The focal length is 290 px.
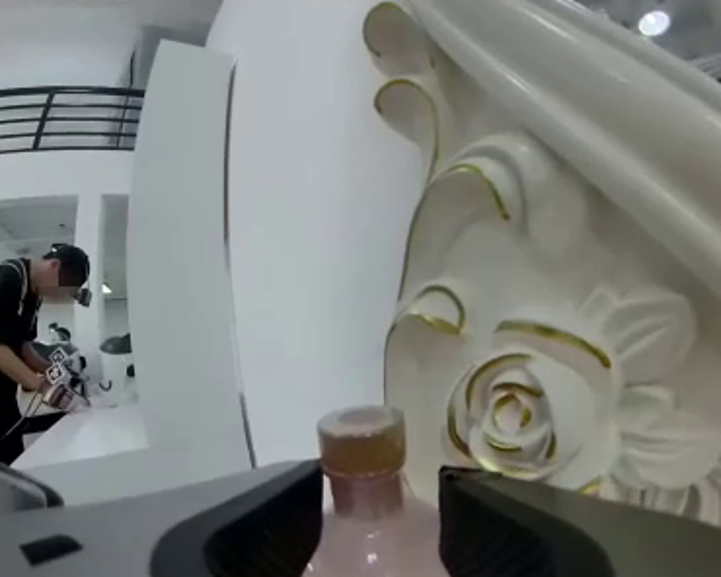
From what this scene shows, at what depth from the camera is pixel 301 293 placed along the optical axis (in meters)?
0.36

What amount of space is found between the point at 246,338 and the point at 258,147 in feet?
1.30

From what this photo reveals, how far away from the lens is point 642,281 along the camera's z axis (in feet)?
0.22

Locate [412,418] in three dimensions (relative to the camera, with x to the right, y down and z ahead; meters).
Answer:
(0.027, 0.067, 0.142)

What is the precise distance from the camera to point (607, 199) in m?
0.07

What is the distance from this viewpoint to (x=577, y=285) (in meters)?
0.08

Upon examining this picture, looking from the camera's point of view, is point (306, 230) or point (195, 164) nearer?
point (306, 230)

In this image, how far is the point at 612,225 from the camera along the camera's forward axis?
7.3 cm

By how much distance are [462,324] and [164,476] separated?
81.3cm

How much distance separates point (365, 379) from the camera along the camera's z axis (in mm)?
259

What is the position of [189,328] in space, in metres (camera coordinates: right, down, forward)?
(-0.422, 0.092, 0.673)

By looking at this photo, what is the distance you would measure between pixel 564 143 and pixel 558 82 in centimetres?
2.1

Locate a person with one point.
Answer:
[20, 324]

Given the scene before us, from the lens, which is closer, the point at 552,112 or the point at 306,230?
the point at 552,112

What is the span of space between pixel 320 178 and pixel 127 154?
126.95 inches

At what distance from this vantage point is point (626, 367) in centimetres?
6.7

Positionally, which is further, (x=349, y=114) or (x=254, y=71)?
(x=254, y=71)

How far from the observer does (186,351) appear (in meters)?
0.66
